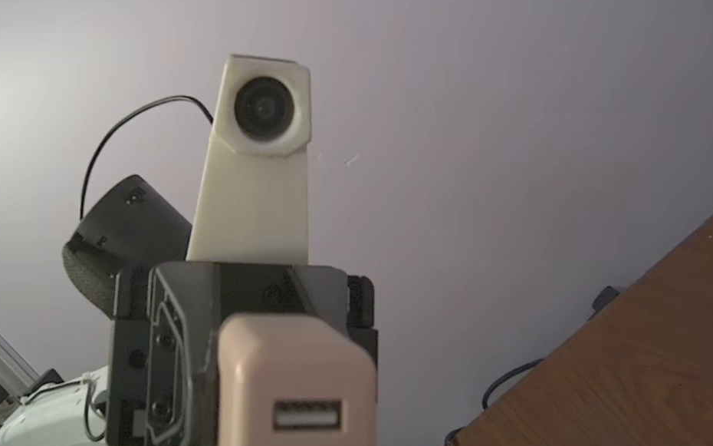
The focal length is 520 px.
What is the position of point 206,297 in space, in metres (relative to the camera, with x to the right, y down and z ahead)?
(-0.048, 0.022, 0.160)

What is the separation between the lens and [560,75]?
26.58 inches

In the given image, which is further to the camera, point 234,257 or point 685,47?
point 685,47

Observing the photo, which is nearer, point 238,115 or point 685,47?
point 238,115

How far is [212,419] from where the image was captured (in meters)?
0.121

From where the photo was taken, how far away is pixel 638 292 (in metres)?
0.672

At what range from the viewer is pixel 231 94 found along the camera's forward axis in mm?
188

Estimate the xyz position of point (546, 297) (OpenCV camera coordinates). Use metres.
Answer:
(0.230, 0.087, 0.716)

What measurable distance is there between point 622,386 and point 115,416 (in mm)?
538

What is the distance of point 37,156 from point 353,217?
0.417 m

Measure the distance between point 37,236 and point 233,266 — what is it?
0.581 m

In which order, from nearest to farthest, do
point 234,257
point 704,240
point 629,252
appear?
point 234,257 → point 704,240 → point 629,252

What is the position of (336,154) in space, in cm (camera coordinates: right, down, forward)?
(-2.9, -8.1, 65.5)

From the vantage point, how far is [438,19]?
64.6cm

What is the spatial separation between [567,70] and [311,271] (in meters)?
0.584

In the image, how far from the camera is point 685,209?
721 millimetres

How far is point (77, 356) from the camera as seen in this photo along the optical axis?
0.648 meters

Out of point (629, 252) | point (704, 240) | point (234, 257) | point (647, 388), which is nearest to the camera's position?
point (234, 257)

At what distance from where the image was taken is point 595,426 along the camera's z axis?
56.7cm

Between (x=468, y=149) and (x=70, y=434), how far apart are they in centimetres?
52.5

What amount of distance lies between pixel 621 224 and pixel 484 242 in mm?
165

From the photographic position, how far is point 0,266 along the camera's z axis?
61.7 centimetres

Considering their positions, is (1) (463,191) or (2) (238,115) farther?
(1) (463,191)
